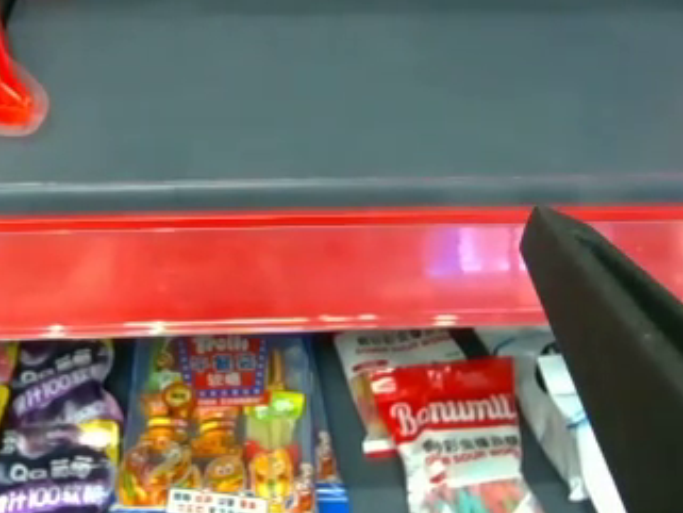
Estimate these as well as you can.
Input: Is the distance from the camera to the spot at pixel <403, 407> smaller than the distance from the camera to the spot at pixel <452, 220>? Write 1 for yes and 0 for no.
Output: 0
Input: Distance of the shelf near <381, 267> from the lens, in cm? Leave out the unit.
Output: 24
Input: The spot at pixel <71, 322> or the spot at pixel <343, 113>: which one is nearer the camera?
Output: spot at pixel <71, 322>
